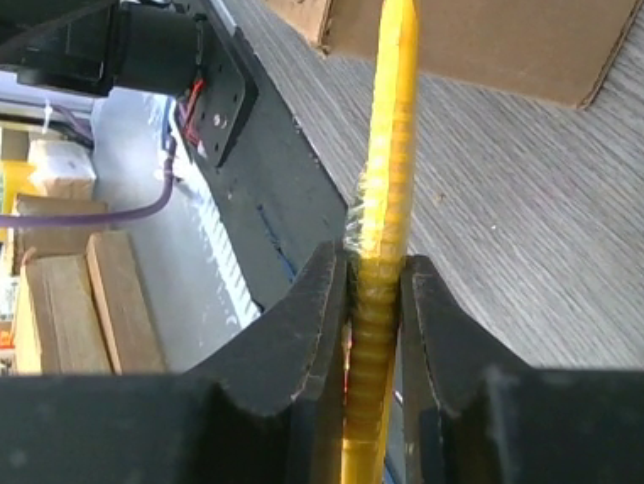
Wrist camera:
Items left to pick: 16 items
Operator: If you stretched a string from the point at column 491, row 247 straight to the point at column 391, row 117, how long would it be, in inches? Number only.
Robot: 5
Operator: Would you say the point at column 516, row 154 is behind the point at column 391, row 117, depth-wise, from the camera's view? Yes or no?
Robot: yes
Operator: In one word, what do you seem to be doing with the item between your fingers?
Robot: Grasping
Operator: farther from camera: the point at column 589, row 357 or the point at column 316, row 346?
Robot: point at column 589, row 357
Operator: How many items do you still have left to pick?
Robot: I have 16 items left to pick.
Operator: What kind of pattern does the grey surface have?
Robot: The grey surface has a streaky wood-grain pattern.
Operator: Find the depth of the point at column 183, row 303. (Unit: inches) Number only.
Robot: 21
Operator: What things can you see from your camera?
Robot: I can see a long yellow object between dark gripper fingers, cardboard boxes, a purple cable, black equipment and a grey wood-grain surface.
